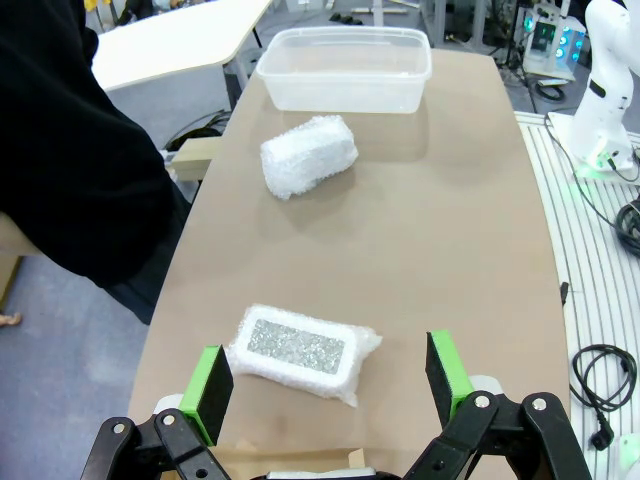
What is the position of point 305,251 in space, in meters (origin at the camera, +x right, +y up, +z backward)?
(-0.025, -0.008, -0.534)

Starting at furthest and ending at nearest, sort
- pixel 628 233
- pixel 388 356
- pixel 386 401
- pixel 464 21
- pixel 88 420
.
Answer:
pixel 464 21
pixel 88 420
pixel 628 233
pixel 388 356
pixel 386 401

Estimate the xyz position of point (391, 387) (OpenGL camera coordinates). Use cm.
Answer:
(8.5, -17.3, -41.9)

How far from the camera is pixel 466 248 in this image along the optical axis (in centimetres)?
50.7

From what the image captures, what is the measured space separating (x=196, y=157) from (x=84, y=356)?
1.129 metres

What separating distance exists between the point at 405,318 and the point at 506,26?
7.874 ft

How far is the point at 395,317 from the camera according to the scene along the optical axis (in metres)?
0.466

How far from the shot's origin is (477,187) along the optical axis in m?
0.562

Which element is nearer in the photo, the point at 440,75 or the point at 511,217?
the point at 511,217

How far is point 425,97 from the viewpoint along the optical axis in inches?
27.37

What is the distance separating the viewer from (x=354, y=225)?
1.801ft

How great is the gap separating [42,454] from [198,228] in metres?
1.695

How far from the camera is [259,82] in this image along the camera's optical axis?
0.781 m

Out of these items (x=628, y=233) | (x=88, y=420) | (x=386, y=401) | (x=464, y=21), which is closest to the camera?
(x=386, y=401)

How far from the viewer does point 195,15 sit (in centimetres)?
114.7

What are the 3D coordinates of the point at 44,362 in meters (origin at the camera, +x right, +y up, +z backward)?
(-1.465, -0.612, -1.447)

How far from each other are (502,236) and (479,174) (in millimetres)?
127

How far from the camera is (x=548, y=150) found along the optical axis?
77.0 cm

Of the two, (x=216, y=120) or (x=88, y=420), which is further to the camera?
(x=216, y=120)

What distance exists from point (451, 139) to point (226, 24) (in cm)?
87.4

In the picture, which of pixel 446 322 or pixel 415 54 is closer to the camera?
pixel 446 322

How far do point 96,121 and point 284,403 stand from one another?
0.522m

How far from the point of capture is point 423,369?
0.426 metres
